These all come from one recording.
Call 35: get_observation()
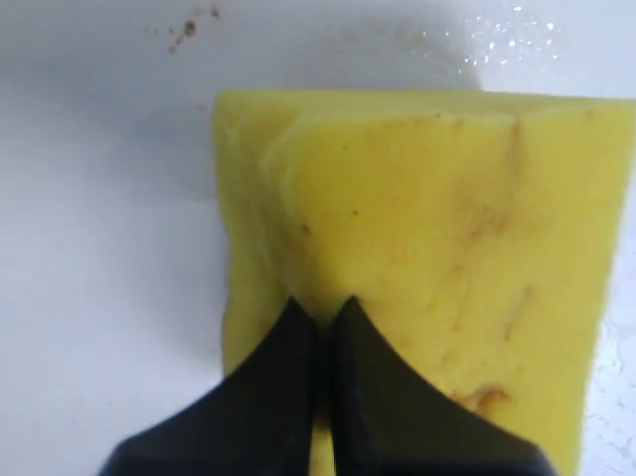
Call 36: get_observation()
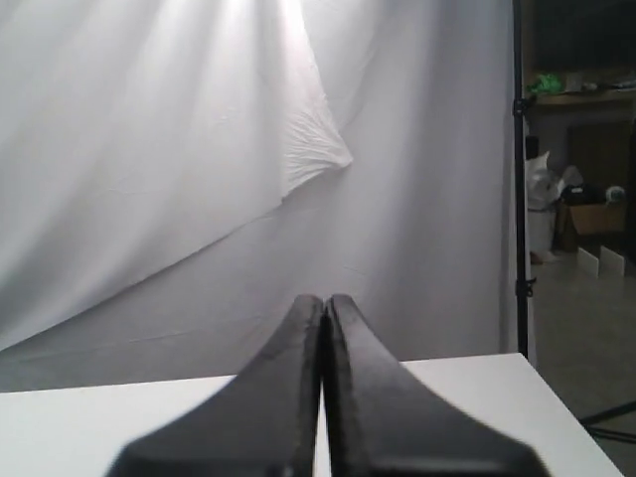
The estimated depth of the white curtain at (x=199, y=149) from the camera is 1.214 m.
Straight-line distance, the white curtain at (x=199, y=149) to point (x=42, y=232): 0.433 m.
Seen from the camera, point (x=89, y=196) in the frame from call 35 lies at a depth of 0.178 m.
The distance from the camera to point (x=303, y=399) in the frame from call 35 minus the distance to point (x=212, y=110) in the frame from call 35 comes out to -0.109 m.
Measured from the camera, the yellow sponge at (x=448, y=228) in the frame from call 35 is 0.133 m away.
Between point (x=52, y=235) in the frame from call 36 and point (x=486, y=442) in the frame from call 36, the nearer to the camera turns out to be point (x=486, y=442) in the frame from call 36.
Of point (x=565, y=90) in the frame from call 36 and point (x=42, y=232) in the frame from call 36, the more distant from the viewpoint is point (x=565, y=90) in the frame from call 36.
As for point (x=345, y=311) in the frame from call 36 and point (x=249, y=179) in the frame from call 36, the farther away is point (x=249, y=179) in the frame from call 36.
